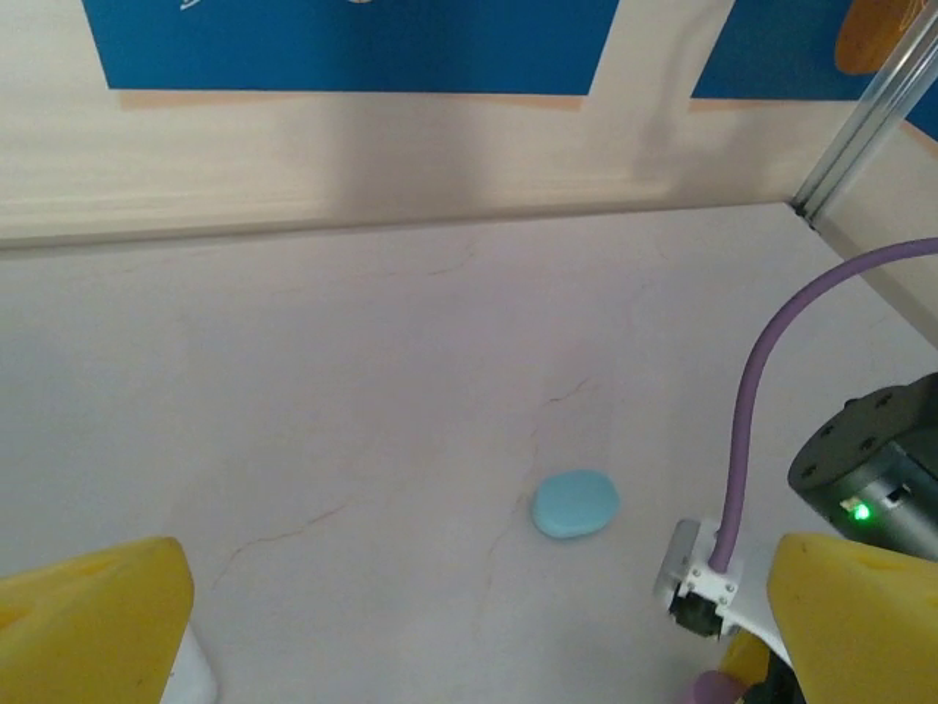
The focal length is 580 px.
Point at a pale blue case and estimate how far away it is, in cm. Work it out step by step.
Location: (575, 503)
Endpoints: (531, 512), (618, 495)
Size in the image = sqrt((618 - 531)^2 + (512 - 495)^2) = 89 px
True size: about 6.1 cm
Depth = focal length * true size / size in the image = 580 * 6.1 / 89 = 39.8 cm
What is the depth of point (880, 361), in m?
0.580
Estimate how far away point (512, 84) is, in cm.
53.5
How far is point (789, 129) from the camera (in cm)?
69.4
